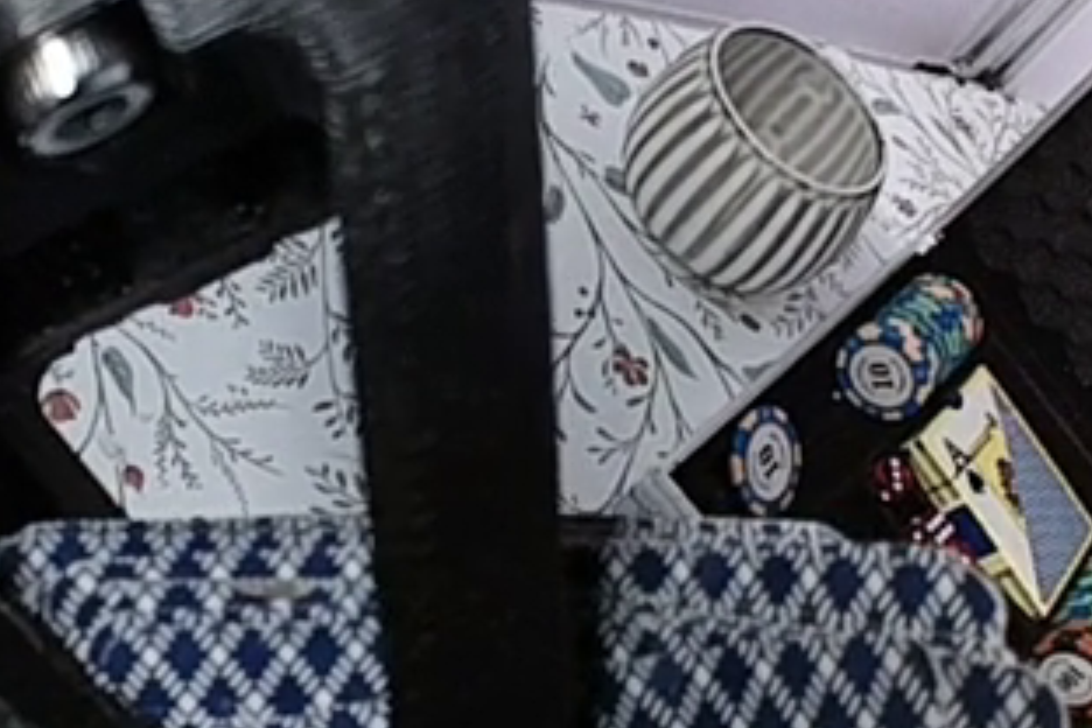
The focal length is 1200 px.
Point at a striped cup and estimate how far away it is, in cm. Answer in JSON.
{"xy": [757, 152], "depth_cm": 40.6}
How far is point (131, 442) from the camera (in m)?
0.356
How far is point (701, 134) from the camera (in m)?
0.417
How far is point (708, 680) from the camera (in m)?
0.064
